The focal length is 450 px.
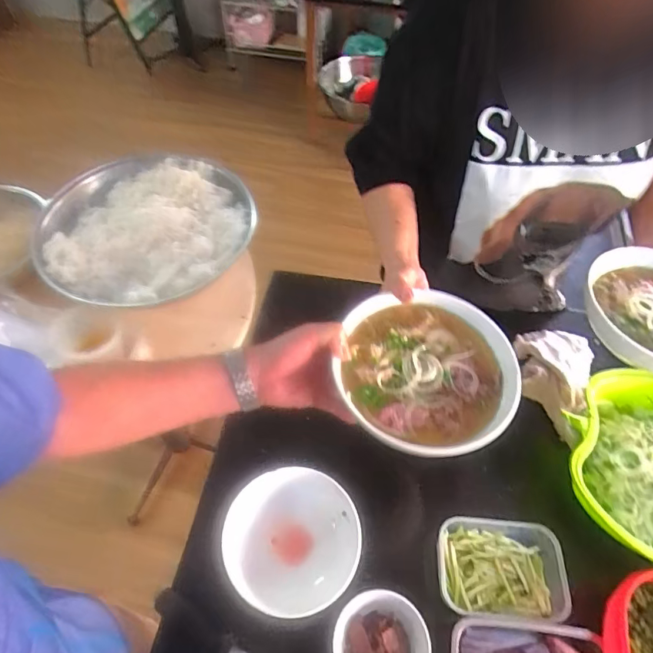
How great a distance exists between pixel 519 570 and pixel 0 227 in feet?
3.19

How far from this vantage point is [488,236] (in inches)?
25.52

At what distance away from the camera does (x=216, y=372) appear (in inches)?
17.93

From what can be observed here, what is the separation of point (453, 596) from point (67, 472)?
3.769 ft

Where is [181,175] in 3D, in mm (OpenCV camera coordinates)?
(-265, -277, 827)

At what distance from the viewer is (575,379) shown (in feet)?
2.44

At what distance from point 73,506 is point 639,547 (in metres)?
1.32

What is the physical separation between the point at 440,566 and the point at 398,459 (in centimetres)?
27.6

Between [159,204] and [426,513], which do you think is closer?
[159,204]

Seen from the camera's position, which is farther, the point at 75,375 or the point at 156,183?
the point at 156,183

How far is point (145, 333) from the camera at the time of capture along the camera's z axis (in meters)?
0.81

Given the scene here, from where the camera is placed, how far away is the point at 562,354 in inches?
30.27

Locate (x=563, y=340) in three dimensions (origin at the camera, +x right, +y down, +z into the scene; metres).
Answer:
(0.417, 0.024, 0.796)

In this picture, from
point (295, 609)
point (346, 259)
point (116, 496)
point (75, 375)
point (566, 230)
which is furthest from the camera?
point (346, 259)

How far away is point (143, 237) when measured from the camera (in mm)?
756

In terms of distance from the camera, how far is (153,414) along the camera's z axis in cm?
45.2

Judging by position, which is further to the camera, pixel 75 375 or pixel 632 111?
pixel 632 111

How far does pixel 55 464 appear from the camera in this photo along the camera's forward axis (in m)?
1.28

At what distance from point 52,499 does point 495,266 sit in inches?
51.08

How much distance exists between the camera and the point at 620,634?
505 mm

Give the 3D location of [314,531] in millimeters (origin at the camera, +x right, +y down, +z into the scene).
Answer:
(-16, 273, 602)

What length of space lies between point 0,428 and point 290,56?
8.360 ft

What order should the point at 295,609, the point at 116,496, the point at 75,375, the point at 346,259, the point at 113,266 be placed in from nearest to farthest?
1. the point at 75,375
2. the point at 295,609
3. the point at 113,266
4. the point at 116,496
5. the point at 346,259
